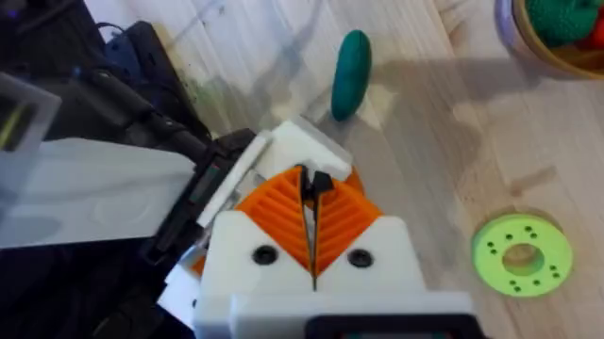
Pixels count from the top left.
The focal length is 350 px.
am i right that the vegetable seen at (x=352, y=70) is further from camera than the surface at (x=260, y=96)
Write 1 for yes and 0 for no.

0

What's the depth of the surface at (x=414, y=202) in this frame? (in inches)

15.0 inches

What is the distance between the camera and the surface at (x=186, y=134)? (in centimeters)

23.7 centimeters

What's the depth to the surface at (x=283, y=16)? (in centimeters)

36.7 centimeters

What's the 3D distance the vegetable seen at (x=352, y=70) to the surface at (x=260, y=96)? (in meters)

0.114 meters

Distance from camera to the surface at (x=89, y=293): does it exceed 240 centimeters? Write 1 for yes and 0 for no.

0

